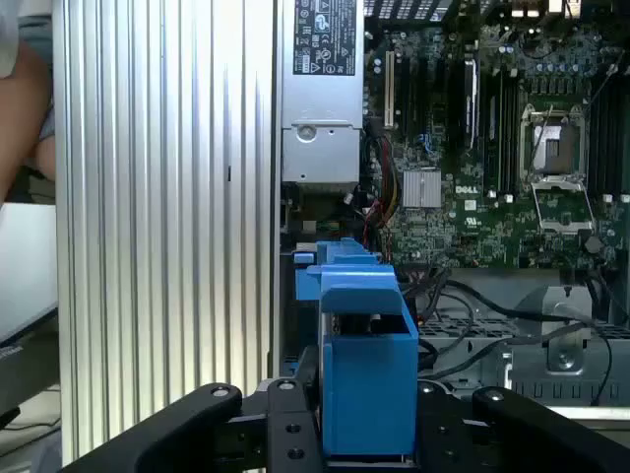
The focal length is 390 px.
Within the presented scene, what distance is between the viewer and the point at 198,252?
18.62 inches

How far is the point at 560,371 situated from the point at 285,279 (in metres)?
0.290

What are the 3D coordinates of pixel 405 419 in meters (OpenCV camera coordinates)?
(0.022, 0.044, 0.095)

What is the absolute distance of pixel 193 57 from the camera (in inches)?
18.44

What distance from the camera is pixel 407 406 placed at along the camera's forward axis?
0.096 m

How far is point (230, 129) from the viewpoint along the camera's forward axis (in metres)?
0.472

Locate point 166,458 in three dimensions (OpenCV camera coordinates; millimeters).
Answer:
(-33, 49, 87)

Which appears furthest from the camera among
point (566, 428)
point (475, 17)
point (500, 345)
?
point (475, 17)

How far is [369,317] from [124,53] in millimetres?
505

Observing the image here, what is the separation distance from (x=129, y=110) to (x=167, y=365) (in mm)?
312

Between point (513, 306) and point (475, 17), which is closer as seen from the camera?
point (475, 17)

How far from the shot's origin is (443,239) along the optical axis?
0.463 m

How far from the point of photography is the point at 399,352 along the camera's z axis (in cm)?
9.6

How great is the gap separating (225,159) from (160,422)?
1.356ft

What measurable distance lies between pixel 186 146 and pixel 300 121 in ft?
0.712

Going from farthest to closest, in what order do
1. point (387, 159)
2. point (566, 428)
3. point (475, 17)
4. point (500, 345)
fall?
1. point (475, 17)
2. point (387, 159)
3. point (500, 345)
4. point (566, 428)

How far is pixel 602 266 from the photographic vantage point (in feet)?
1.510

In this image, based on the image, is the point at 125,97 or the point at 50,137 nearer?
the point at 125,97

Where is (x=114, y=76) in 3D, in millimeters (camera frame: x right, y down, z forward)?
(-242, -200, 468)

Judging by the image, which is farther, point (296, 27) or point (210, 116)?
point (210, 116)

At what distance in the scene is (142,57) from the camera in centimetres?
46.8

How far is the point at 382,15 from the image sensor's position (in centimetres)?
42.5

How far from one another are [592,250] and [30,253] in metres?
0.760
